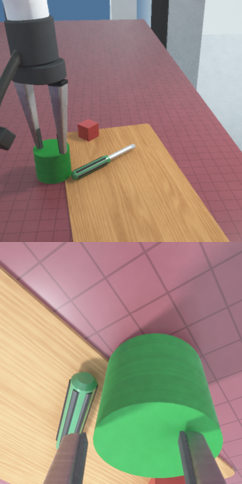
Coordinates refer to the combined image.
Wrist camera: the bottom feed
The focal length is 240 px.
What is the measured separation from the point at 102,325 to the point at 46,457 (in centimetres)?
15.3

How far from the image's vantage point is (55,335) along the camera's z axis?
0.467 feet

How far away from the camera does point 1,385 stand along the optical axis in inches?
6.77

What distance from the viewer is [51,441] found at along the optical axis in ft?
0.688

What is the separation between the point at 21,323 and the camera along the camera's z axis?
139mm

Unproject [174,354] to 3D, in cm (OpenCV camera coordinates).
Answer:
(2.7, -0.4, 12.1)

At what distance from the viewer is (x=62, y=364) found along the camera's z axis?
6.12 inches

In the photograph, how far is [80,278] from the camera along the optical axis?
123 mm

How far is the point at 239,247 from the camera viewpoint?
107mm

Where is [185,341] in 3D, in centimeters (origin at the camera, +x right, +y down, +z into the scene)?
(3.8, -1.2, 14.0)

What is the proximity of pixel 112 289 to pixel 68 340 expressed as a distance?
1.61 inches

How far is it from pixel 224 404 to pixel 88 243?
0.442 ft

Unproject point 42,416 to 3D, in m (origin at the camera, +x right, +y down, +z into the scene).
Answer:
(-0.060, 0.041, 0.190)

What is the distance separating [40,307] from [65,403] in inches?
2.48

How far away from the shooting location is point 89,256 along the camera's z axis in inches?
4.55

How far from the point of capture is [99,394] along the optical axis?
169mm

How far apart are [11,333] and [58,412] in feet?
0.231
